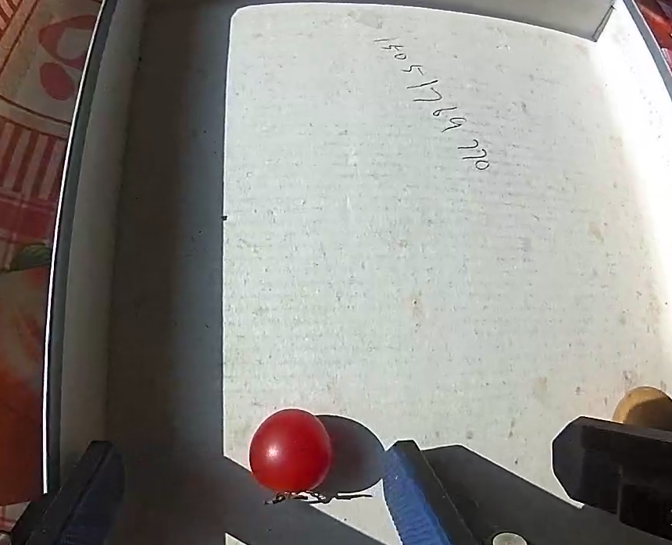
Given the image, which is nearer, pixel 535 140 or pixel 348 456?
pixel 348 456

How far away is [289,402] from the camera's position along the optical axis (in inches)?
5.16

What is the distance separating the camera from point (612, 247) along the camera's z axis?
15.7cm

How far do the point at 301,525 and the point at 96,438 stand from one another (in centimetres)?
6.3

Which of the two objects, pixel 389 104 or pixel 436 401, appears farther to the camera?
pixel 389 104

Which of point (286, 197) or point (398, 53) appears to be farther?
point (398, 53)

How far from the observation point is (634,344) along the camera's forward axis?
14.8 centimetres

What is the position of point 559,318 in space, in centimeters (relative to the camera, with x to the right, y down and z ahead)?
(7.4, 1.3, 14.7)

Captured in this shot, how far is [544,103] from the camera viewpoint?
0.562 ft

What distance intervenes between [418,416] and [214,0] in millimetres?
171

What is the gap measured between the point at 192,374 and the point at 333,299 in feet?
0.151

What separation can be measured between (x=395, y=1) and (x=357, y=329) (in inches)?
5.37

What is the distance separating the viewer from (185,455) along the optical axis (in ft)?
0.406

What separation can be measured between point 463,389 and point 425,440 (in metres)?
0.019

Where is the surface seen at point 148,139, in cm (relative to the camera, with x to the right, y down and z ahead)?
(-6.1, -4.6, 14.9)

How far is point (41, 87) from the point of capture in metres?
0.140

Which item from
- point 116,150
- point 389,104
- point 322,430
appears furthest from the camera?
point 389,104

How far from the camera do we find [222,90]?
0.158m

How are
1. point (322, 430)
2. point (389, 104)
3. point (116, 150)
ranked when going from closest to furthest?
point (322, 430) → point (116, 150) → point (389, 104)

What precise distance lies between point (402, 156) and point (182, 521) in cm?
13.2

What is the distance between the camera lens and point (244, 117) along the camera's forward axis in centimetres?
15.5

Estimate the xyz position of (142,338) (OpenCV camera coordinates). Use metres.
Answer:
(-0.056, 0.019, 0.131)

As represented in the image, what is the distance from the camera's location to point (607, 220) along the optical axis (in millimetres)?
160
